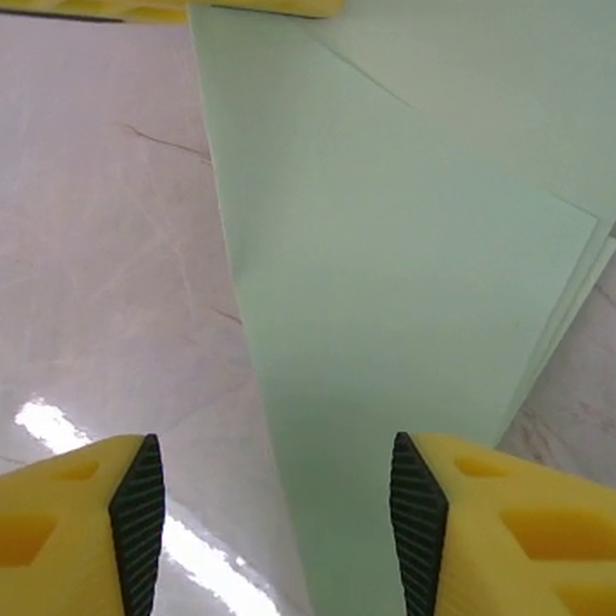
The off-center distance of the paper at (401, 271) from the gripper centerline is 0.025 meters to the right.
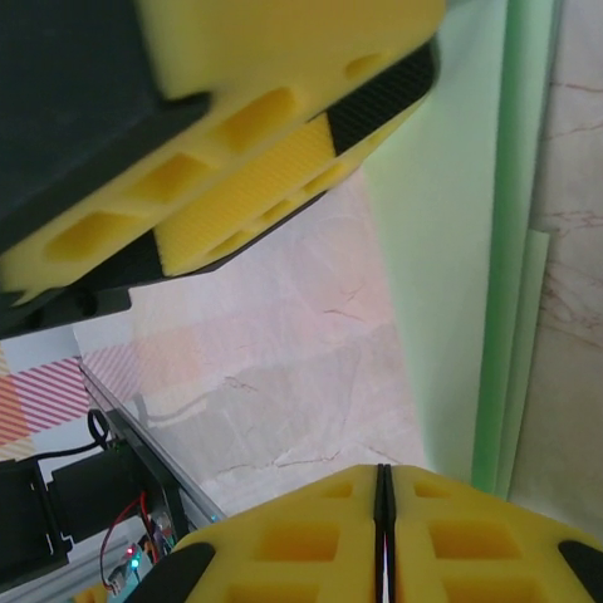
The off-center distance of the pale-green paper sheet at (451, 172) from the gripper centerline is 0.012 meters to the right.
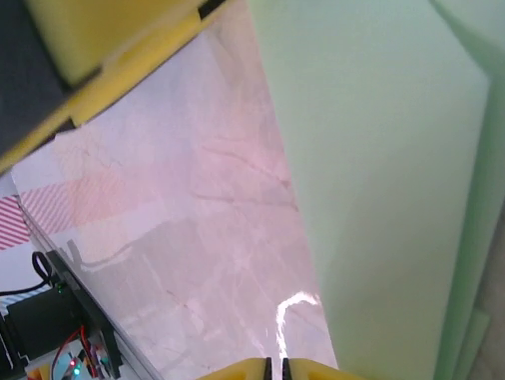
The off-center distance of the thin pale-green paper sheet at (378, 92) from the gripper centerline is 0.018 meters to the right.
